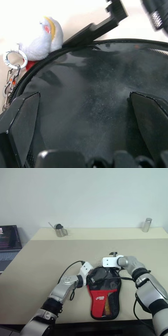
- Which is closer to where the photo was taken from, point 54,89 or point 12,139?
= point 12,139
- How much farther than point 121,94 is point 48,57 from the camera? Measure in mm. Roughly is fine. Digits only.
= 26
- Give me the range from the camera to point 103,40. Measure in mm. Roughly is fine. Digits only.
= 149
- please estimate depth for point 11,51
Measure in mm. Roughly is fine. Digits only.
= 126
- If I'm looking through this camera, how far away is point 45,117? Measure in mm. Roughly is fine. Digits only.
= 96
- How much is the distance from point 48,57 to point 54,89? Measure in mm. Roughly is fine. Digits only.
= 38
